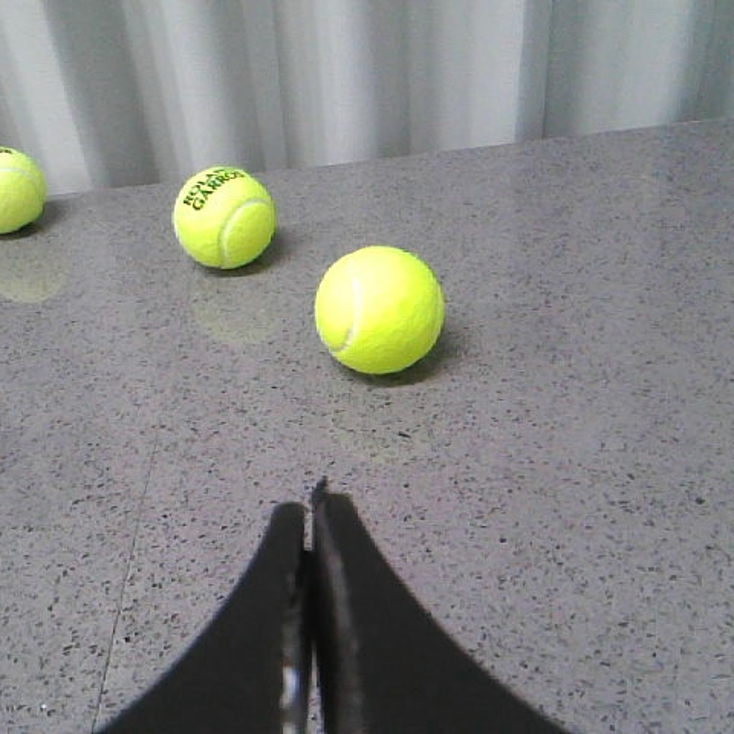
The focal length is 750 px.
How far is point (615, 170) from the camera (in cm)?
57.8
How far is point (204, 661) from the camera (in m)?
0.073
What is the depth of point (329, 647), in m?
0.087
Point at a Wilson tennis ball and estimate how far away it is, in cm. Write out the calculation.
Position in the image: (224, 214)
Opposite edges: (187, 181), (259, 253)
Size in pixels = sqrt((259 - 187)^2 + (253 - 181)^2) = 102 px
Real size ≈ 6.6 cm
Distance from the camera = focal length * real size / size in pixels = 750 * 6.6 / 102 = 48.5 cm
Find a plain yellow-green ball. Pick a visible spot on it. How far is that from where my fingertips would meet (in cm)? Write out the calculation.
Where the fingertips would meet: pixel (318, 556), depth ≈ 11.7 cm
Plain yellow-green ball: pixel (381, 297), depth ≈ 36.7 cm
Forward = object depth - fingertip depth = 36.7 - 11.7 = 25.0 cm
Right of the fingertips ≈ 3.7 cm
Down from the fingertips ≈ -5.7 cm
Straight-line distance = sqrt(forward^2 + right^2 + down^2) = sqrt(25.0^2 + 3.7^2 + (-5.7)^2) = 25.9 cm
